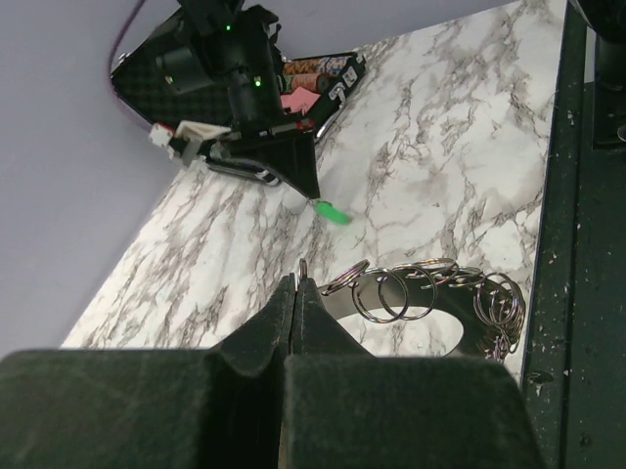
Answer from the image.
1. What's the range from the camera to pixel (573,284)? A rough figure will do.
It's 33cm away.
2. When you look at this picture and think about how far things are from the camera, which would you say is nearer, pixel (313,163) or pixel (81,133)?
The nearer one is pixel (313,163).
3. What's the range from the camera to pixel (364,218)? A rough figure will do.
Somewhere near 49cm.
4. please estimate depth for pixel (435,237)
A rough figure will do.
Approximately 42cm.
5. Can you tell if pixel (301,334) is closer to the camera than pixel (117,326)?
yes
